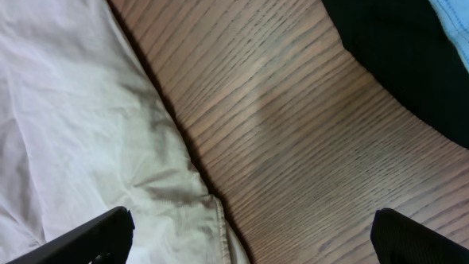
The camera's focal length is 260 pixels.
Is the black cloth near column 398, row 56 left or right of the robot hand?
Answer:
Right
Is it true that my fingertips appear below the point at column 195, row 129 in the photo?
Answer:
Yes
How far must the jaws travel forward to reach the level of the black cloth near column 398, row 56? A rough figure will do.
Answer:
115 mm
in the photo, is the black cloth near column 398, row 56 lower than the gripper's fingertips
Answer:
No
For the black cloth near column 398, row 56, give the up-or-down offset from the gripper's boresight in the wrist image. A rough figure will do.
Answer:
41 mm up
